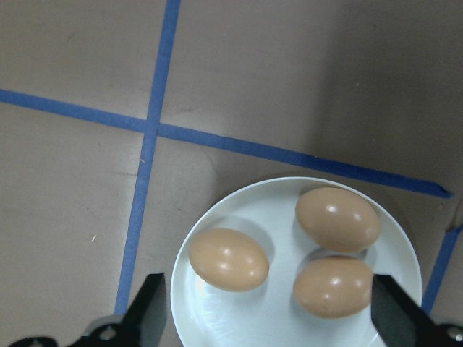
### In centimetres, what is the displacement from the camera's optical center to the brown egg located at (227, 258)? Use the axes x right, y down, z forward.
(-0.5, 5.7, 22.4)

